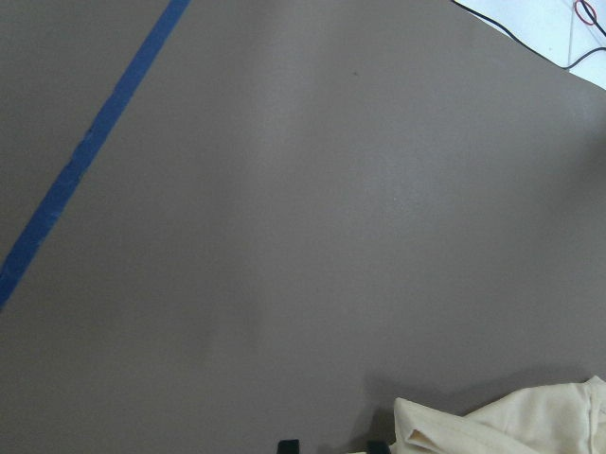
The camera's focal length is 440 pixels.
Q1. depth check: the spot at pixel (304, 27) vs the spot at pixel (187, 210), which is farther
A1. The spot at pixel (304, 27).

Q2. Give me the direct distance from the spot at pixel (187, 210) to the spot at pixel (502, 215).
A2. Approximately 214 millimeters.

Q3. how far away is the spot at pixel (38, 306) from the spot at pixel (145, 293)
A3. Approximately 46 millimeters.

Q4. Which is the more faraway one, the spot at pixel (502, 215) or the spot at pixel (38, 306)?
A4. The spot at pixel (502, 215).

